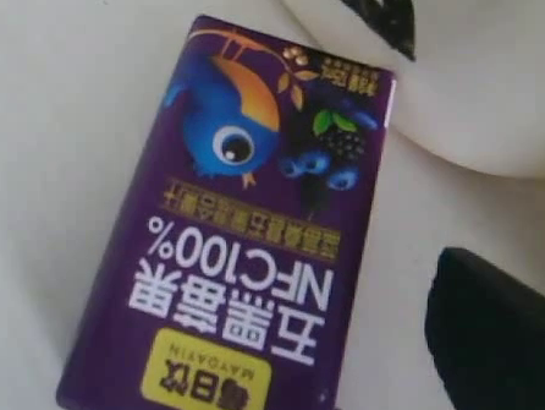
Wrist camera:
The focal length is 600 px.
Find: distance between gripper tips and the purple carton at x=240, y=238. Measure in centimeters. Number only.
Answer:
1.3
